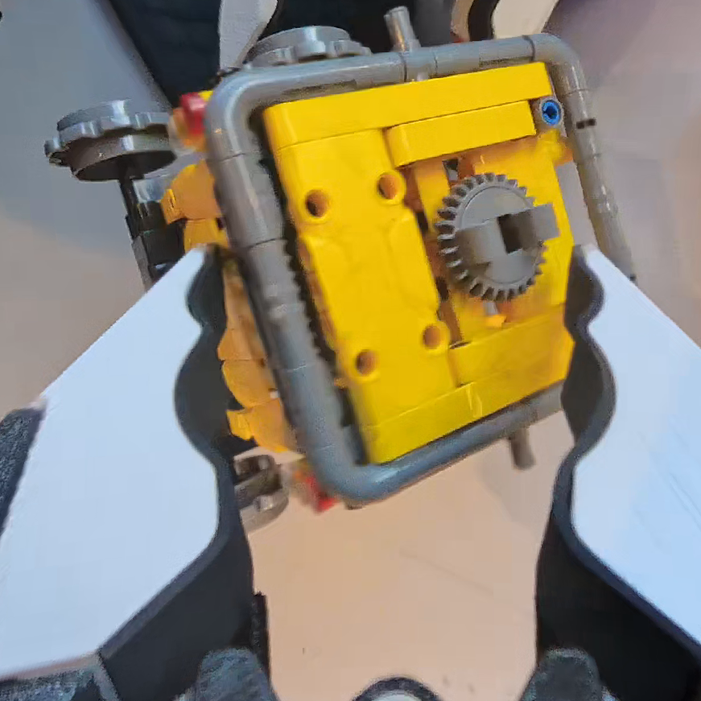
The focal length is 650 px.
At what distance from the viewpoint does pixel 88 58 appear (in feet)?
1.09

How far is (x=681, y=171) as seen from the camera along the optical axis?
245 mm

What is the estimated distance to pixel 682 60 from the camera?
0.25m

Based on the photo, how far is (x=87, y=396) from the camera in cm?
9.5

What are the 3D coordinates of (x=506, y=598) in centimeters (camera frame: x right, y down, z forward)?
(6.0, 9.1, 24.4)

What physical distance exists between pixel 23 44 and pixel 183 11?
103 millimetres

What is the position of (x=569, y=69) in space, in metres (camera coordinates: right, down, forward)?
(0.055, -0.070, 0.153)

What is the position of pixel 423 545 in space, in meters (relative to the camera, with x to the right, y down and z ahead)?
(0.030, 0.074, 0.255)

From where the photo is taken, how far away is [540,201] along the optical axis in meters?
0.15

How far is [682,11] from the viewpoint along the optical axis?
252 mm

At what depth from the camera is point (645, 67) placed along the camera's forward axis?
25.4cm

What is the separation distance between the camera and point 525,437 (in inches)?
6.29

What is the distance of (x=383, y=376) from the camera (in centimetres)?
12.8
